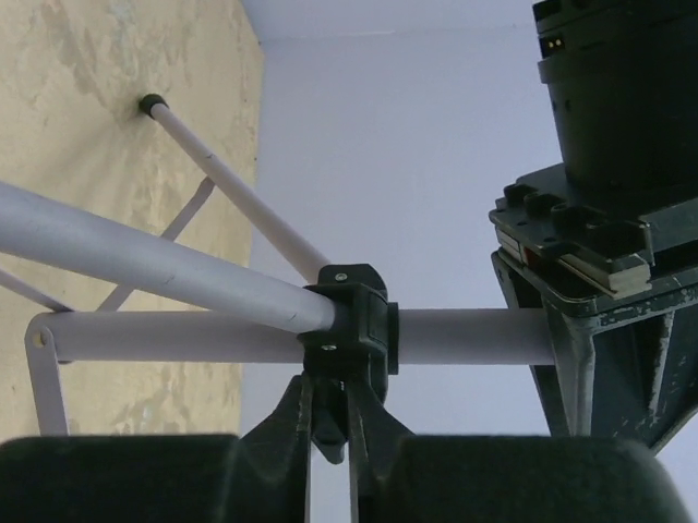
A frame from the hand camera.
farther-by the spot at (178, 381) vs the spot at (662, 363) (cm): 31
the spot at (447, 402) distance from lens (cm): 61
the spot at (437, 171) depth value (cm): 69
